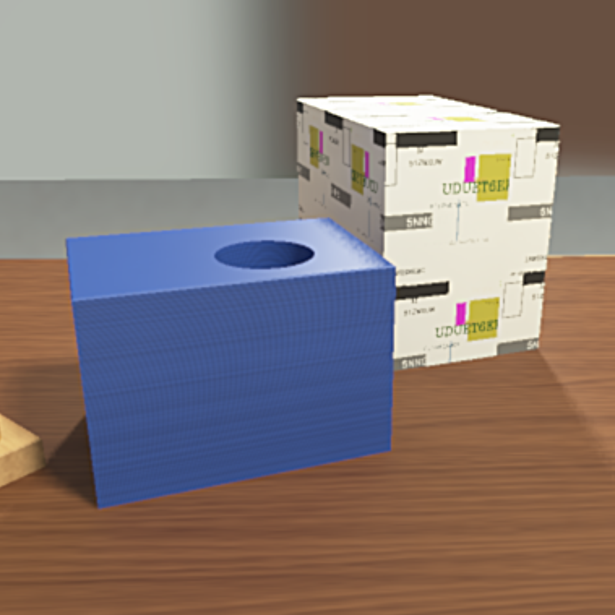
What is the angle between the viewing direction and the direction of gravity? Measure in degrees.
69

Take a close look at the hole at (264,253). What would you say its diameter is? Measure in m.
0.032

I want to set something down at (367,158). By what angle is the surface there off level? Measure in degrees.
90

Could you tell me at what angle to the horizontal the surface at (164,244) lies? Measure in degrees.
0

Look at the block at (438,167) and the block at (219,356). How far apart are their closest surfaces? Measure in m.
0.020

